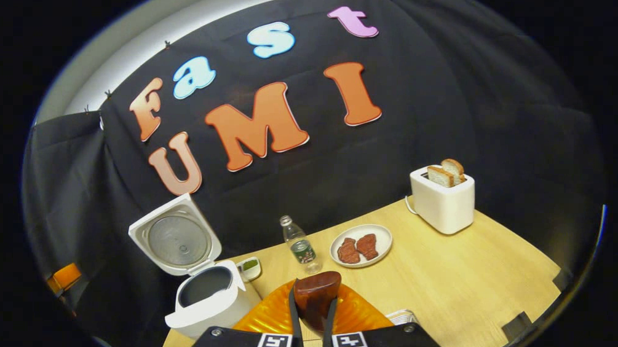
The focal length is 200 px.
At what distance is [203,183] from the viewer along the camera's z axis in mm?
826

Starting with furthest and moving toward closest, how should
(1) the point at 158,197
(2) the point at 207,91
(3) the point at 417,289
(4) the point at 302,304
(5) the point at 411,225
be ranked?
(1) the point at 158,197
(2) the point at 207,91
(5) the point at 411,225
(3) the point at 417,289
(4) the point at 302,304

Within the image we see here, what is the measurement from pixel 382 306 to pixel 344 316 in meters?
0.39

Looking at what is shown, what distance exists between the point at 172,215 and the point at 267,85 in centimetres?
63.8

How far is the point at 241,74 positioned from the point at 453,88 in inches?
38.60

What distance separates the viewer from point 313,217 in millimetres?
870

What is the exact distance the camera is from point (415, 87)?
0.72 meters

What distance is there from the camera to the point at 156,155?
787 millimetres

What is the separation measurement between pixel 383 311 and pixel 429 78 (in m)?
1.02

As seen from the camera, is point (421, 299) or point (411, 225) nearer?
point (421, 299)

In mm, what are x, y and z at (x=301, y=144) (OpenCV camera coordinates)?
(-29, -132, 790)

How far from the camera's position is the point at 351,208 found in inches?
33.93

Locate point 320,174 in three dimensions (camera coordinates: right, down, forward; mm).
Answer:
(46, 5, 822)

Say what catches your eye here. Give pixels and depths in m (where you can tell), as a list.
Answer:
- white plate (379,237): 0.594 m
- small dish (249,267): 0.682 m
- dark wooden spoon (315,296): 0.091 m
- open rice cooker (203,299)
- white toaster (443,204): 0.431 m
- plastic bottle (301,252): 0.528 m

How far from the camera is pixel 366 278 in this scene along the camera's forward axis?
17.62 inches

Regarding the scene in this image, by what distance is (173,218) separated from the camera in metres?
0.44

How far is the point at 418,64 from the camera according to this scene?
2.242 ft

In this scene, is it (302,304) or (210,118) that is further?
(210,118)
